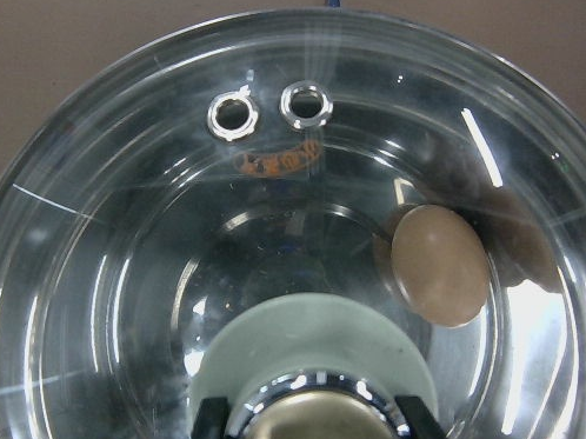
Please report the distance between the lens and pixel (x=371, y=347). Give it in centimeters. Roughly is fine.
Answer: 16
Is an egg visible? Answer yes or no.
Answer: Yes.
